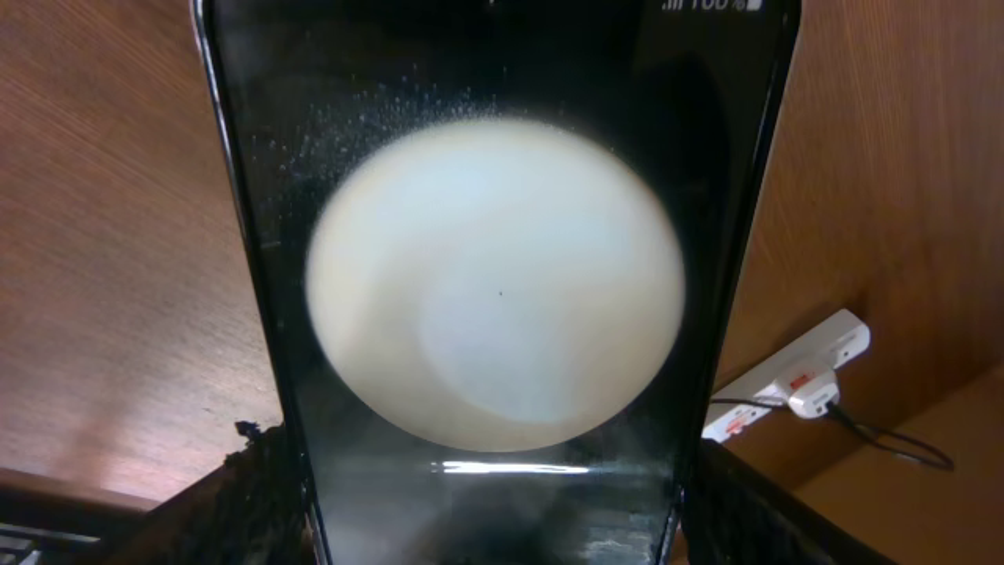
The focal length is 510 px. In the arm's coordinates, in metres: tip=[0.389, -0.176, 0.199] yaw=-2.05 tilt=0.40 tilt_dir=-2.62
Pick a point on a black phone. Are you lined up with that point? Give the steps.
Black phone: pixel (653, 76)
Going straight down, the gripper lands at: (498, 463)
Error right in the image ≈ 0.021 m
Error up in the image ≈ 0.067 m
Image right, in the arm's axes = (cos(yaw), sin(yaw)) = (cos(-2.05), sin(-2.05)) = (-0.461, -0.887)
Image up, in the arm's axes = (-sin(yaw), cos(yaw)) = (0.887, -0.461)
Move = error right × image right + error up × image up = 0.021 × (-0.461, -0.887) + 0.067 × (0.887, -0.461) = (0.050, -0.050) m
Goal = tip + move = (0.389, -0.176) + (0.050, -0.050) = (0.439, -0.226) m
Distance to move = √(0.050² + (-0.050)²) = 0.071 m
Lined up (within 0.02 m)? 0.071 ≥ 0.02, so no
